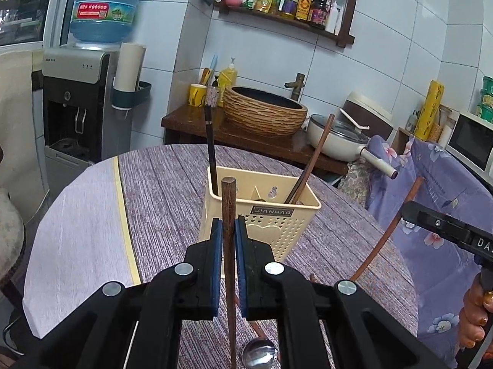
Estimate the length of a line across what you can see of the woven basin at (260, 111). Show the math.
True size ≈ 33.3 cm
Opposite edges: (223, 101), (301, 124)
Size in the image = √((301 − 223)² + (124 − 101)²) = 81 px
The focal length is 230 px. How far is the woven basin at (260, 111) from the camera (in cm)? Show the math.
Distance from the camera = focal length × true size ÷ size in the image = 230 × 33.3 ÷ 81 = 94.6 cm
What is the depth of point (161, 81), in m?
0.89
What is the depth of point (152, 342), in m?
0.05
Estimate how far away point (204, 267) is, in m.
0.08
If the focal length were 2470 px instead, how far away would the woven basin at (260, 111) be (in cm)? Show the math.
Distance from the camera = focal length × true size ÷ size in the image = 2470 × 33.3 ÷ 81 = 1015.4 cm
